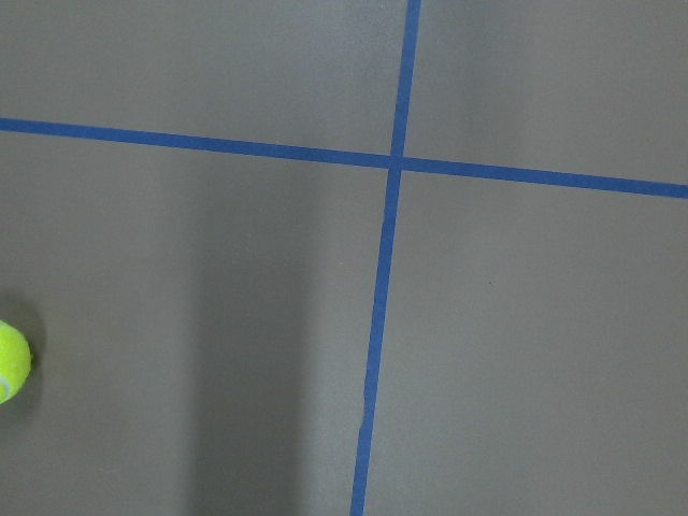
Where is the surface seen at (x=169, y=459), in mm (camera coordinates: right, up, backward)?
(-139, -162, -393)

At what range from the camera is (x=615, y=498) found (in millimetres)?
380

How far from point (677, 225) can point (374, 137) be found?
0.241 meters

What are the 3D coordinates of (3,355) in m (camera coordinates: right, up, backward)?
(-0.245, -0.071, -0.355)

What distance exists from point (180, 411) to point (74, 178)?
0.203m

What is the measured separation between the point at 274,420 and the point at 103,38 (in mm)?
333

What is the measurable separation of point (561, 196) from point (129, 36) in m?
0.361

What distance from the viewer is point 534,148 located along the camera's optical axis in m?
0.381

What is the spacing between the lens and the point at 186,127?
391 millimetres

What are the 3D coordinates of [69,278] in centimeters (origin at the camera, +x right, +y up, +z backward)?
(-22.0, -1.8, -39.6)

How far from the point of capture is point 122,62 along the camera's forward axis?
393mm

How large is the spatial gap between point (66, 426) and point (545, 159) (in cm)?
43.3

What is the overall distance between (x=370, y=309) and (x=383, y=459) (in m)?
0.118

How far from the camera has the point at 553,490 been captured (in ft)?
1.254

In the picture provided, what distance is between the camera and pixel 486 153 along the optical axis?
0.383 metres

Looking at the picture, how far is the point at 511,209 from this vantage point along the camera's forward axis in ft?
1.254

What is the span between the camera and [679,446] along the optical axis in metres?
0.378

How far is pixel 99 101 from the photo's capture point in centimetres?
39.4
